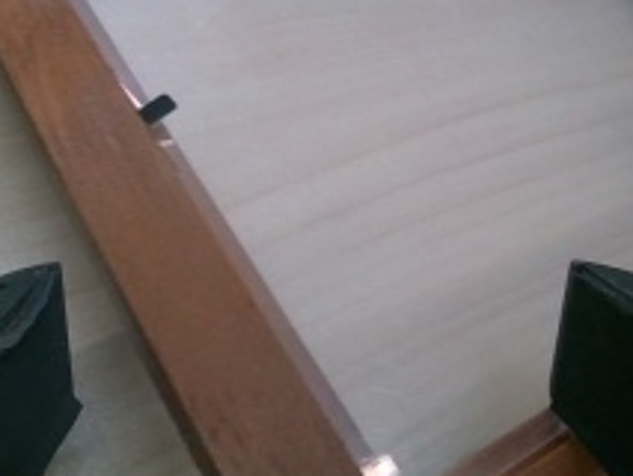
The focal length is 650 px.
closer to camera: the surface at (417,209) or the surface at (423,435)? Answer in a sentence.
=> The surface at (423,435) is the nearer one.
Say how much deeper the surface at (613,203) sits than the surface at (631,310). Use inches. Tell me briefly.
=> Roughly 4.7 inches.
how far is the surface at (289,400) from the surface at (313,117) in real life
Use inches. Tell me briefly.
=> About 4.1 inches.
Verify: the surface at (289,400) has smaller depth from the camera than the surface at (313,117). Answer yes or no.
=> yes
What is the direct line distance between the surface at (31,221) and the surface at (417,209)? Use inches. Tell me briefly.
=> Best guess: 3.7 inches.
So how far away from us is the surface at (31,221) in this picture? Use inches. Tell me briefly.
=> Depth: 5.0 inches.
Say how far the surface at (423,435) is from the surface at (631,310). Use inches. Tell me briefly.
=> Somewhere around 2.6 inches.
